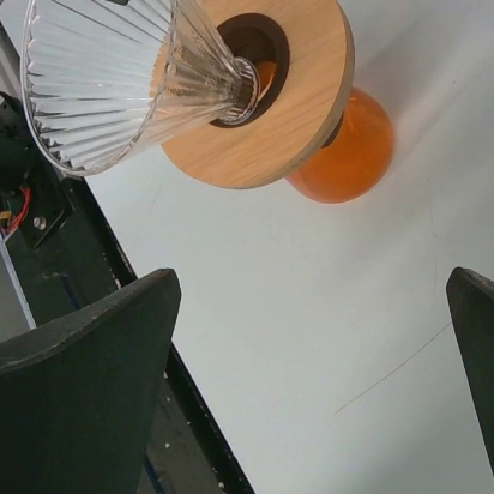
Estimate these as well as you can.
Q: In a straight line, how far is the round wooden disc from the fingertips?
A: 10.1 centimeters.
